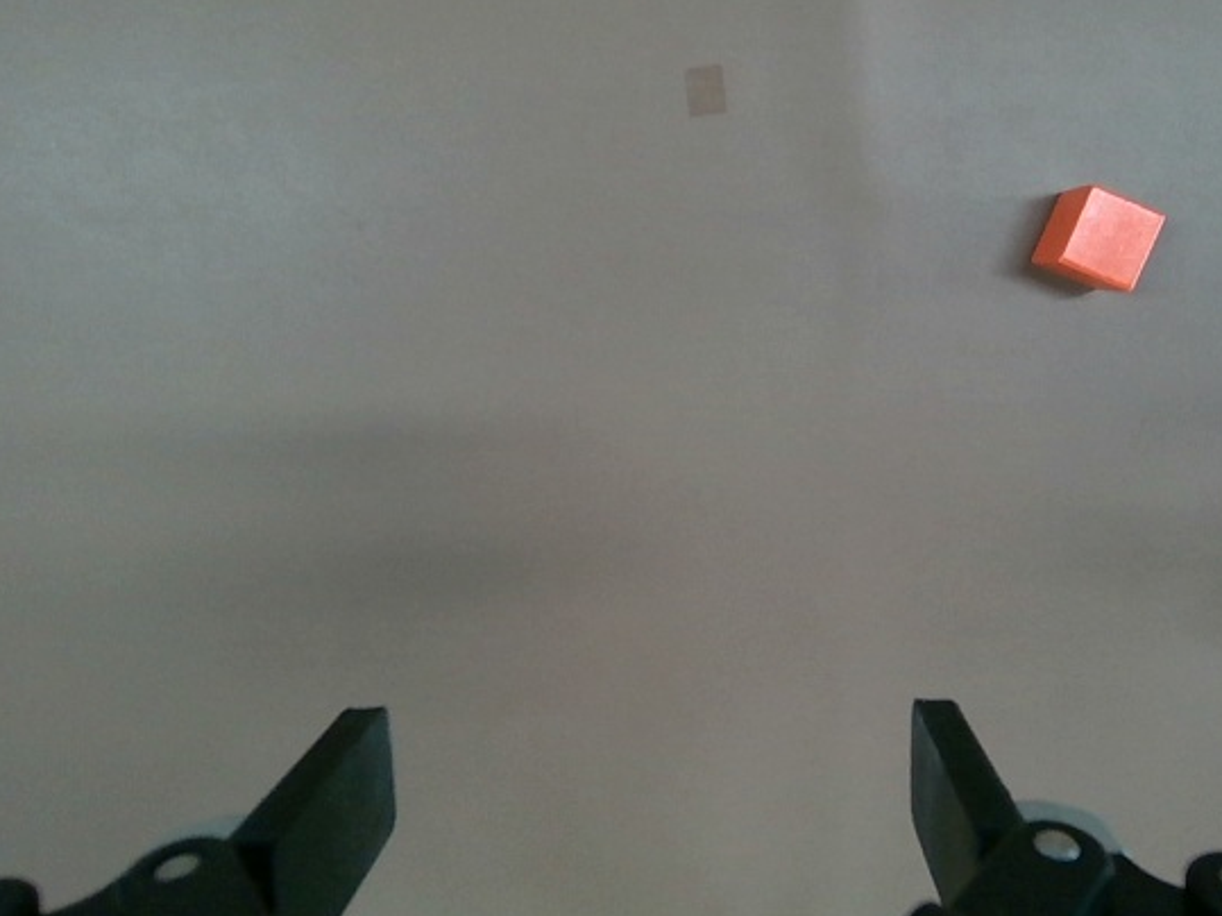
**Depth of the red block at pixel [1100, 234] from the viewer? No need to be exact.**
52 centimetres

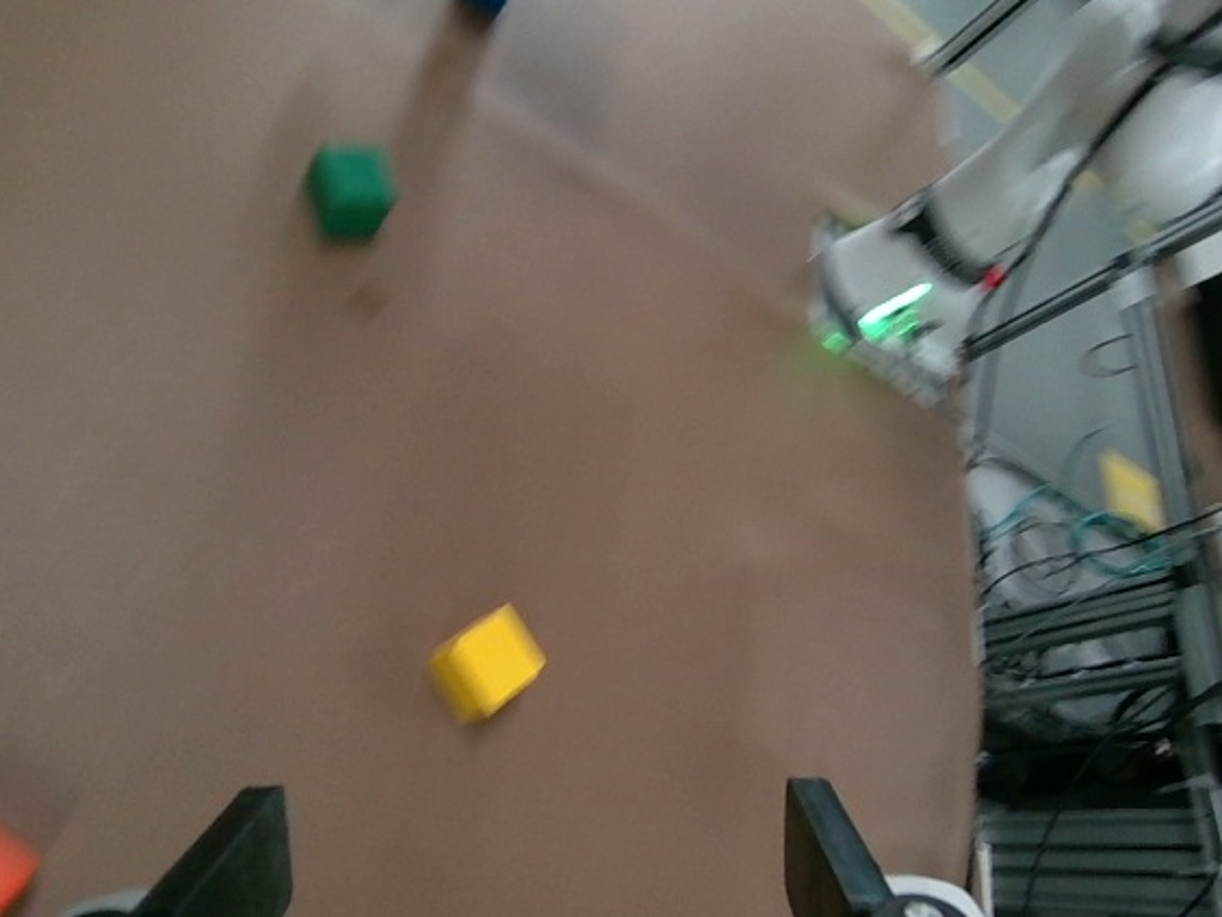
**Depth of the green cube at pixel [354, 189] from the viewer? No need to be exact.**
66 centimetres

